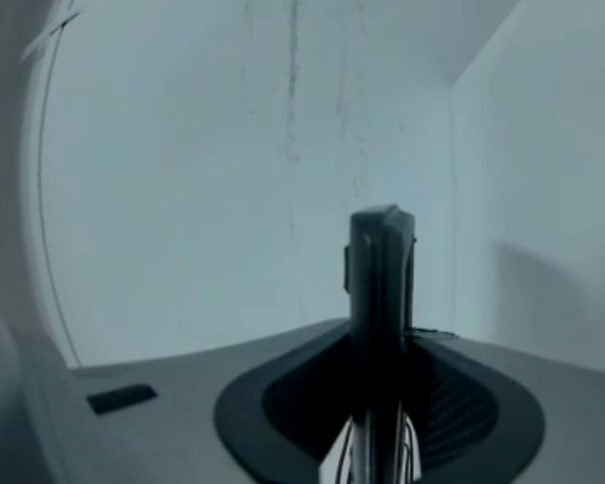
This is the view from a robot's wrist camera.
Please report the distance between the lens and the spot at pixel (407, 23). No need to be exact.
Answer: about 13 inches
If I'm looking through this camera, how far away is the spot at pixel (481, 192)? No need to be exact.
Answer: about 11 inches
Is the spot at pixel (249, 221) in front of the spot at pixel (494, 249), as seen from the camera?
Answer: no
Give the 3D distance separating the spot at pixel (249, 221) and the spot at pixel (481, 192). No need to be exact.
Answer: about 17 inches
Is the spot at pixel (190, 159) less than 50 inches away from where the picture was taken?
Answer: yes
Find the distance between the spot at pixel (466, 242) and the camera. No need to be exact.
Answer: about 14 inches
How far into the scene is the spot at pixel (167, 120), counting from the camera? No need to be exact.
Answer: about 22 inches
